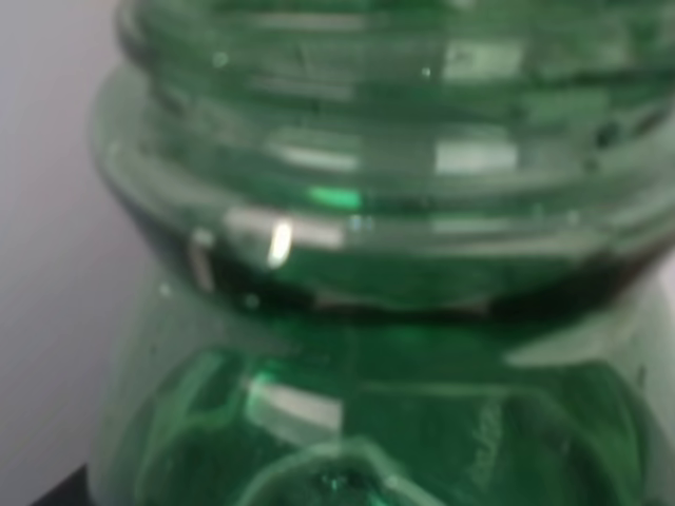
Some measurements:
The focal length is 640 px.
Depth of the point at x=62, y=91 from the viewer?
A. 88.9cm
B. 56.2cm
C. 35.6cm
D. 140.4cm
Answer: C
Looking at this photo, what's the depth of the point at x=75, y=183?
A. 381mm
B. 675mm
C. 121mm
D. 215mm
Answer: A
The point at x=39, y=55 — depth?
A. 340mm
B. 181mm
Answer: A
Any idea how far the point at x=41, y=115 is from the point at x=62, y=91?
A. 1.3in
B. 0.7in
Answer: B
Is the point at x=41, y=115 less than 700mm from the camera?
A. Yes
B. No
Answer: A
